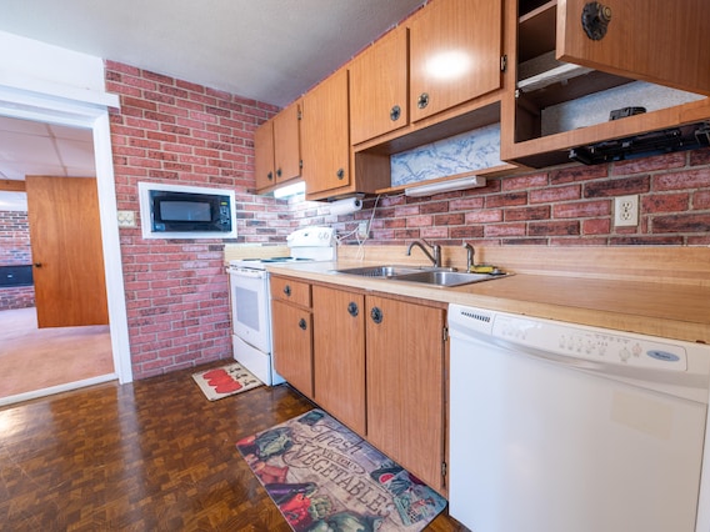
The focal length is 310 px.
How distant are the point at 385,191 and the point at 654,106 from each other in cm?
120

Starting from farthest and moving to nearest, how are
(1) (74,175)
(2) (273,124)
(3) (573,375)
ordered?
(1) (74,175)
(2) (273,124)
(3) (573,375)

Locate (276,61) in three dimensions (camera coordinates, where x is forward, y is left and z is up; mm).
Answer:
(2303, 560, 1482)

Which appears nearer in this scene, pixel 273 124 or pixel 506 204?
pixel 506 204

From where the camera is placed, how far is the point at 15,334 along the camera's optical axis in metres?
4.04

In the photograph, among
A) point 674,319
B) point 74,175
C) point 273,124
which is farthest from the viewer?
point 74,175

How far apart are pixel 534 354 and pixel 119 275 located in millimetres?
2742

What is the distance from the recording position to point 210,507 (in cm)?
127

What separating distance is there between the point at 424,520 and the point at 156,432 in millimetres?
1496

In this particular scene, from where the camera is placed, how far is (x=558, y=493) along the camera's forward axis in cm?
81

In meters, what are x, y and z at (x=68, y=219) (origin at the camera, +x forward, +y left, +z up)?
(3.98, 3.49, 0.57)

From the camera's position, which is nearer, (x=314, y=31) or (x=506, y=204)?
(x=506, y=204)

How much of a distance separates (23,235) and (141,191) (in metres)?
6.13

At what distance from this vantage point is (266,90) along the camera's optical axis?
275cm

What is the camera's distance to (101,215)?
2381 millimetres

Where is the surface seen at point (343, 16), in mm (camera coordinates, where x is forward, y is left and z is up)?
(1834, 64, 1453)

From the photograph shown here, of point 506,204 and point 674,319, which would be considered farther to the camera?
point 506,204

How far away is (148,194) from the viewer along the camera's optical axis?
2.48 metres

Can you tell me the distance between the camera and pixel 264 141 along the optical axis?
2750mm

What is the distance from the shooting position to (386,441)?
1.35 m

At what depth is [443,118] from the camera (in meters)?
1.41

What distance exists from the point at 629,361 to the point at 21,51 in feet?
11.1

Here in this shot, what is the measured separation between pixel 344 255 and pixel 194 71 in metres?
1.82
